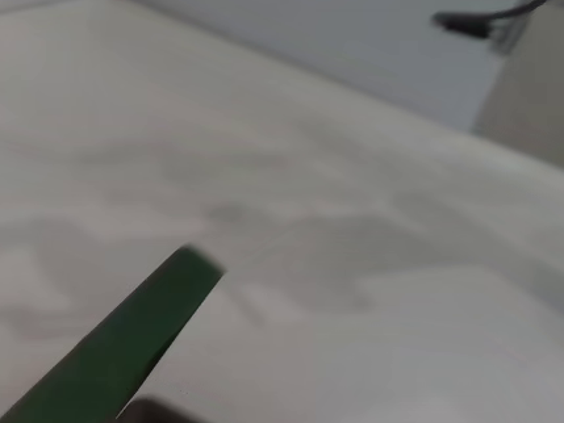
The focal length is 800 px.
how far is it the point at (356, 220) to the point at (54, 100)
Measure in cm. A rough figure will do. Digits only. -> 21
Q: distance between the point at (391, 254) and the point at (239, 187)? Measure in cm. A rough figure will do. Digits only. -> 10
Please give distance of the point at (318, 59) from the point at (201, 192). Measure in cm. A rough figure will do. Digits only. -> 33
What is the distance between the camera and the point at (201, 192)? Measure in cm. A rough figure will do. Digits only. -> 48
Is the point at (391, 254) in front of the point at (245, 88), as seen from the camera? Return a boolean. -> true
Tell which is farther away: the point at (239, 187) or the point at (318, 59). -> point at (318, 59)
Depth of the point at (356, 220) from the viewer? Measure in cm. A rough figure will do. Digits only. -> 52
